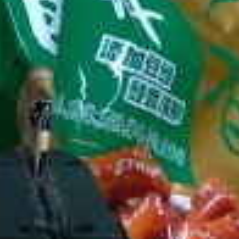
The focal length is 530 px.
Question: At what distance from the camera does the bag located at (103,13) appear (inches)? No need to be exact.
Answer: Approx. 5 in.

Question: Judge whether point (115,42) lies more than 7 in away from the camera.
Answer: No.

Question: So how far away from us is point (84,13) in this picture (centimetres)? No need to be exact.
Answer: Approx. 13 cm.

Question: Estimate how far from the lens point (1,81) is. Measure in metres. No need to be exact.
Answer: Approx. 0.12 m.

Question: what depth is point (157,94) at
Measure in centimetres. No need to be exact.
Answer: Approx. 15 cm.

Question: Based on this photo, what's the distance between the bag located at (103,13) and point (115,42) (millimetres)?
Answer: Approx. 8 mm.

